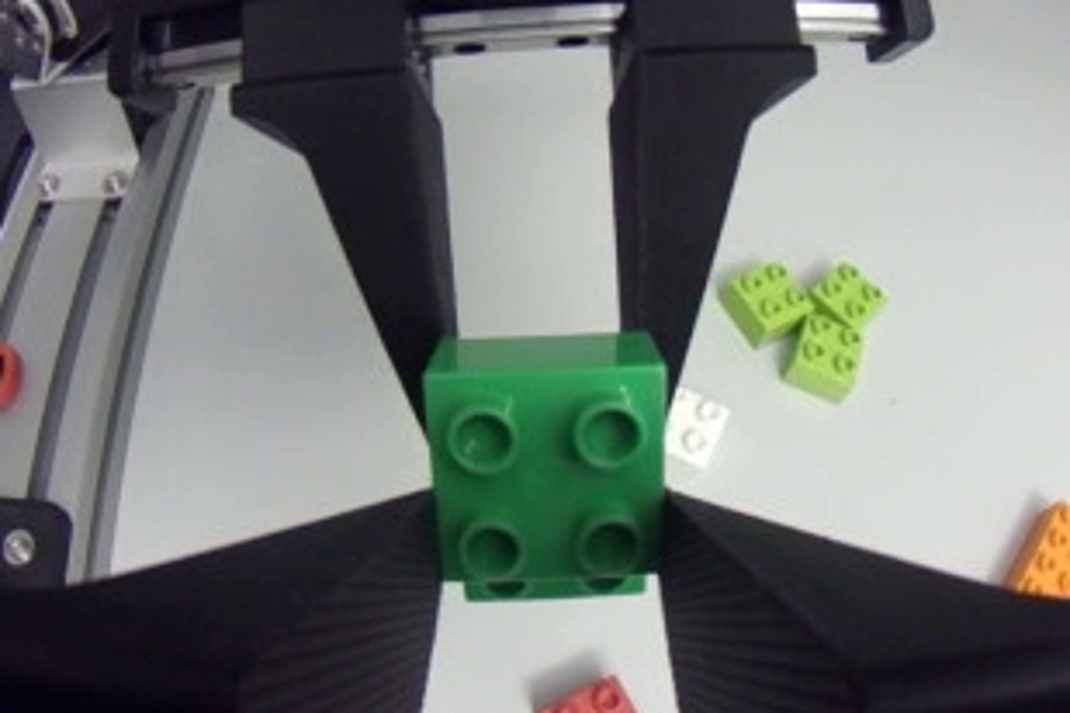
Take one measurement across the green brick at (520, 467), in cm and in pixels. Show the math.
Real span ≈ 3.3 cm
Edge pixels: (432, 471), (664, 463)
Span in the image = √((664 − 432)² + (471 − 463)²) = 232 px
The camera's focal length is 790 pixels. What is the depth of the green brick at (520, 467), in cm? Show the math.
Depth = focal length × real span ÷ span in the image = 790 × 3.3 ÷ 232 = 11.2 cm
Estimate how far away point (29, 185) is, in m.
0.33
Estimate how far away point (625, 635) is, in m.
0.29
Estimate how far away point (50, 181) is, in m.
0.33
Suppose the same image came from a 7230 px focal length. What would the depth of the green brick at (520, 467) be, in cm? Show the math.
Depth = focal length × real span ÷ span in the image = 7230 × 3.3 ÷ 232 = 102.8 cm
